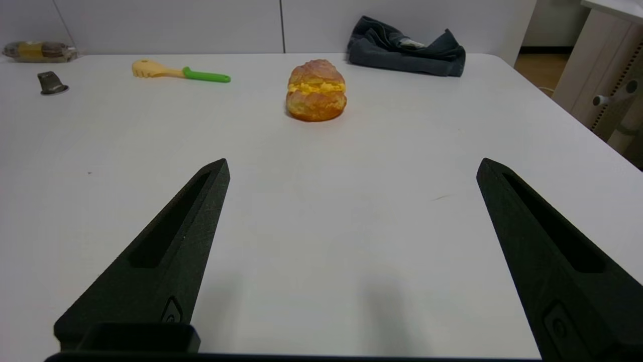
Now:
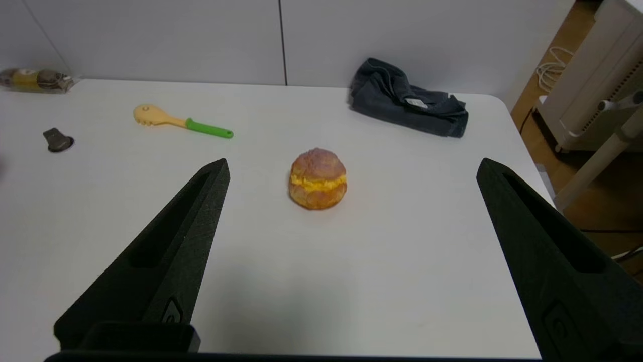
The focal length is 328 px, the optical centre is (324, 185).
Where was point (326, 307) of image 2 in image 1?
[328, 189]
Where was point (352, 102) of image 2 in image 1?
[349, 58]
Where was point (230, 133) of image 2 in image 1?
[227, 78]
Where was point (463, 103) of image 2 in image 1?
[459, 42]
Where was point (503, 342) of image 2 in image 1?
hidden
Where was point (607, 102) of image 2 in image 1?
[601, 97]
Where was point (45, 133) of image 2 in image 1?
[39, 75]
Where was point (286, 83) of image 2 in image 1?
[284, 51]
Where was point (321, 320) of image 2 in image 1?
[322, 198]
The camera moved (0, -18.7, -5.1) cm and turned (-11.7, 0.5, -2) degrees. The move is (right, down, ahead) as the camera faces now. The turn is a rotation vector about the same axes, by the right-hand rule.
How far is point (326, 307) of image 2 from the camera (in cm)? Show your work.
Same point in image 1: (328, 189)
Lens distortion: small
With the camera's turn undone = (328, 189) rotated by (11.7, -0.5, 2) degrees = (326, 121)
Parallax in y = 121 - 307 = -186 px
Pixels from centre = 121 - 185 = -64 px
Depth = (focal length * move down - pixels from centre * move ahead) / parallax = (328 * (-18.7) - (-64) * (-5.1)) / (-186) = (-6133.6 - 326.4) / (-186) = -6460 / (-186) = 34.7 cm
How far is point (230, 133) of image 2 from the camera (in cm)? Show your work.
Same point in image 1: (227, 78)
Lens distortion: small
With the camera's turn undone = (227, 78) rotated by (11.7, -0.5, 2) degrees = (220, -7)
Parallax in y = -7 - 133 = -140 px
Pixels from centre = -7 - 185 = -192 px
Depth = (focal length * move down - pixels from centre * move ahead) / parallax = (328 * (-18.7) - (-192) * (-5.1)) / (-140) = (-6133.6 - 979.2) / (-140) = -7112.8 / (-140) = 50.8 cm
